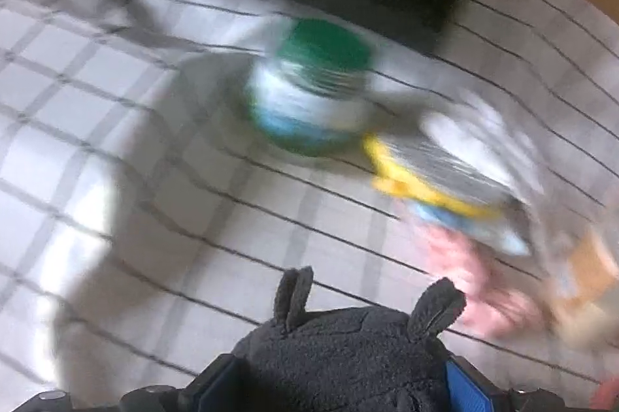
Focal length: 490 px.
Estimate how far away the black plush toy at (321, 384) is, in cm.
13.1
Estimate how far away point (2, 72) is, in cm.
23.2
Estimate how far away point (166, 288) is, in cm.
23.9
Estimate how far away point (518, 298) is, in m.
0.295
